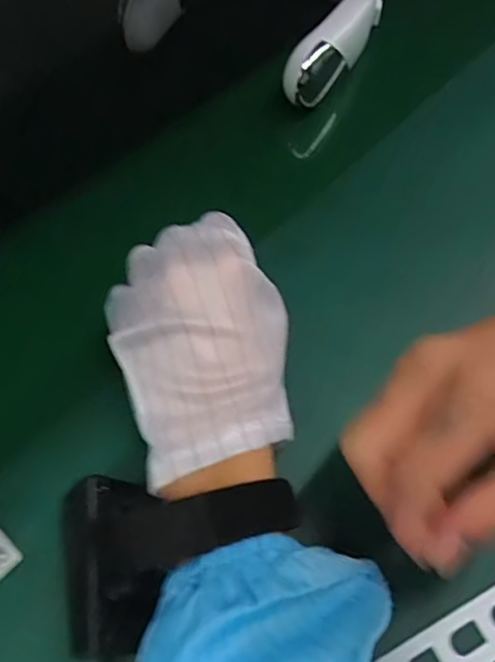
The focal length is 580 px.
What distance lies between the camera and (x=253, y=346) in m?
0.27

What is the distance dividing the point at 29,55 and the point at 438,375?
4.213 ft

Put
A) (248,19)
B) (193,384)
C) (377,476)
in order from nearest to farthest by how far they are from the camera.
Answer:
(377,476), (193,384), (248,19)

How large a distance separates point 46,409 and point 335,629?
1.710ft

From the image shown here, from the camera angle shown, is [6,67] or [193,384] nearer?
[193,384]

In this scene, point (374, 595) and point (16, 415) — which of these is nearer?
point (374, 595)

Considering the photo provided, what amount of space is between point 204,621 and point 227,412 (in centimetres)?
8.5

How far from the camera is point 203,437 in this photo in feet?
0.81

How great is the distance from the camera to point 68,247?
0.62 m

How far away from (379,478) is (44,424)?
1.684 feet

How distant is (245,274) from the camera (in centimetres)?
26.8

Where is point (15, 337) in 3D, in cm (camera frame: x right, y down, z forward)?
(-26.1, 0.7, 64.2)

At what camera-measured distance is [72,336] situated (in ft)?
2.13

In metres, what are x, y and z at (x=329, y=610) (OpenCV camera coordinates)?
(0.029, 0.101, 0.210)

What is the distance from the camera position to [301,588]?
0.670 feet

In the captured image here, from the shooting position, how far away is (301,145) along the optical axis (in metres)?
0.49

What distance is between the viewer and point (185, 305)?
0.26m

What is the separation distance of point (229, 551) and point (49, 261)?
0.49 m

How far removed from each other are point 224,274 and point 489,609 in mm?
191

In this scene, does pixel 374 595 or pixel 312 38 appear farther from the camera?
pixel 312 38

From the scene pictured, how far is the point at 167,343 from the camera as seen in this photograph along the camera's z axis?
261 millimetres

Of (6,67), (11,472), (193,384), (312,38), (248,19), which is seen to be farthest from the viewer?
(6,67)

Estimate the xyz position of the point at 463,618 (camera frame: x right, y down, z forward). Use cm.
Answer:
(9.6, 12.7, 25.8)
